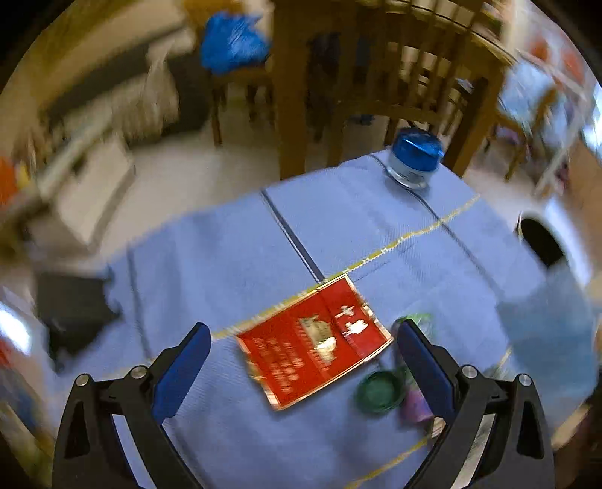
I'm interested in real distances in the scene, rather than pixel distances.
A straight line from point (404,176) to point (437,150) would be 55 mm long.
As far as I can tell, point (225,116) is 1282 mm from the camera.
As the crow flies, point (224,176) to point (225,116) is 704 mm.
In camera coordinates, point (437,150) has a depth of 215 mm.
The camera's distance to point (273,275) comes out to 191 mm.
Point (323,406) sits 139 mm from the camera.
